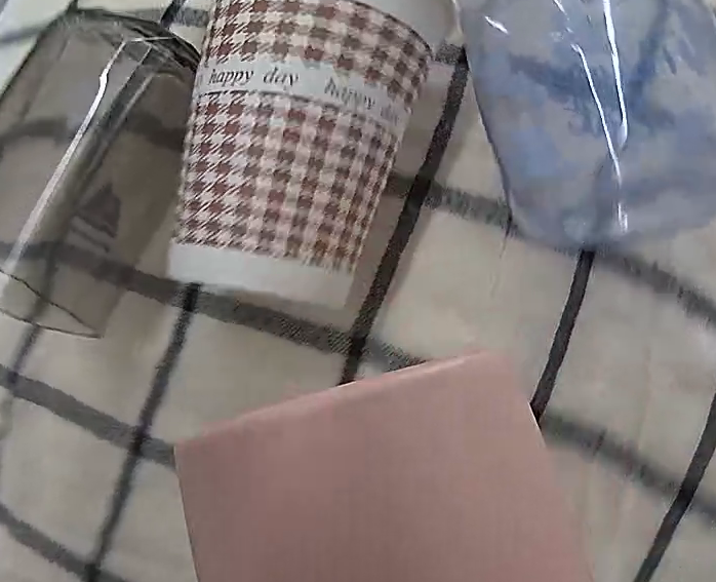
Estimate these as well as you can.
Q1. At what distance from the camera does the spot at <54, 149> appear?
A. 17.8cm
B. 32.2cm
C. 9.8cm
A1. A. 17.8cm

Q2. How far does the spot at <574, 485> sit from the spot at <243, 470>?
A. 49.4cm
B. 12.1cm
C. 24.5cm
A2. B. 12.1cm

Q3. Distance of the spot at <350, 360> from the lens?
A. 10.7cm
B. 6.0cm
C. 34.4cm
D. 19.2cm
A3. D. 19.2cm

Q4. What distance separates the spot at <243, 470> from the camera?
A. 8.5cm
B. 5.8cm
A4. A. 8.5cm

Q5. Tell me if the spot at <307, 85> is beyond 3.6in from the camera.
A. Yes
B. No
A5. A. Yes

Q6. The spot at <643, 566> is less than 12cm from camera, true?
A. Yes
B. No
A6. B. No

